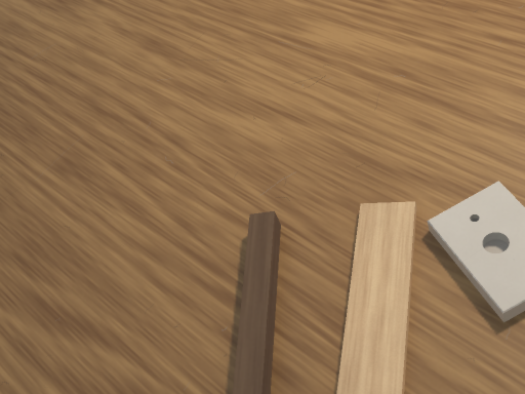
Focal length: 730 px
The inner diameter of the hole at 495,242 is 1.2 centimeters.
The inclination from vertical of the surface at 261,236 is 90°.
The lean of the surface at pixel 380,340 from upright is 90°.
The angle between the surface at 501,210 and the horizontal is 0°.
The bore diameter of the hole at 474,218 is 0.4 centimeters.
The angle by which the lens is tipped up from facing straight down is 42°.
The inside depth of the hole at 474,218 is 0.3 centimeters.
